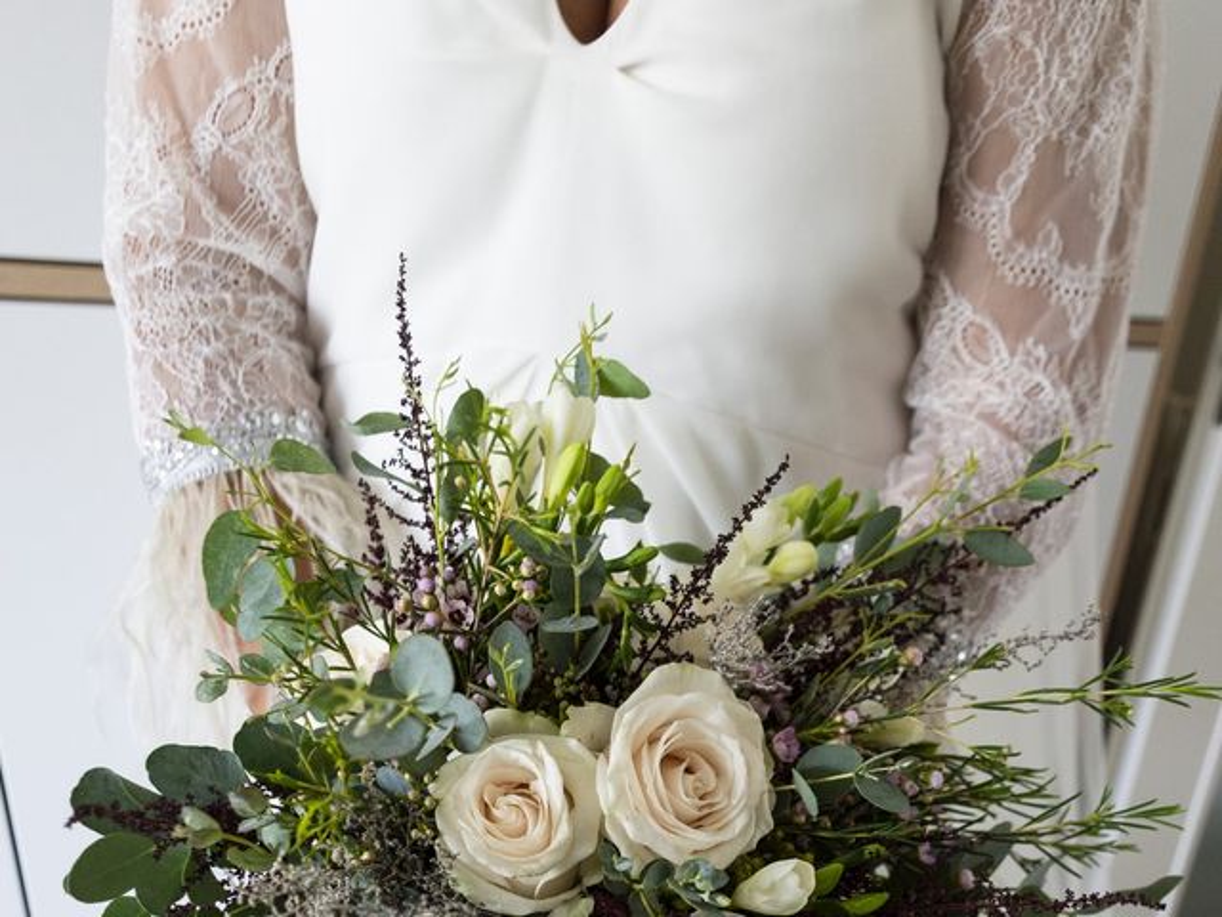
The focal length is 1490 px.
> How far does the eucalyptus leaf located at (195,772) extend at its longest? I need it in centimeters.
About 4.0 cm.
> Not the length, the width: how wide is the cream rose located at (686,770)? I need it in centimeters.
About 7.4 cm.
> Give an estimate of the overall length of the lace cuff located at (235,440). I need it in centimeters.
About 11.9 cm.
